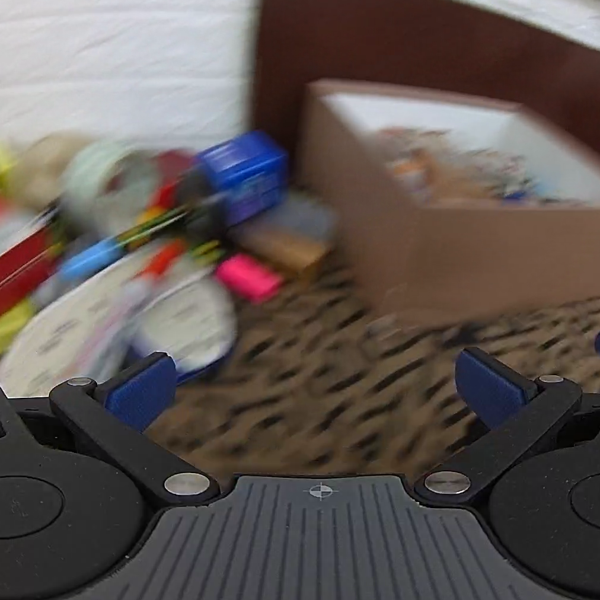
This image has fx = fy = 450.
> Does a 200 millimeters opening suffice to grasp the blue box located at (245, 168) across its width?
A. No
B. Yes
B.
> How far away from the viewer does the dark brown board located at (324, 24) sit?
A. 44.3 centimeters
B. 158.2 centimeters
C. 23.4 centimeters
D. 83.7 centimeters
A.
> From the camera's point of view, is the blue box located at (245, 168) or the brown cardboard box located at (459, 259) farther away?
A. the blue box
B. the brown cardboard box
A.
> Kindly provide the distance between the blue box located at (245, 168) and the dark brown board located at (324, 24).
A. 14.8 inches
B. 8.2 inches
B.
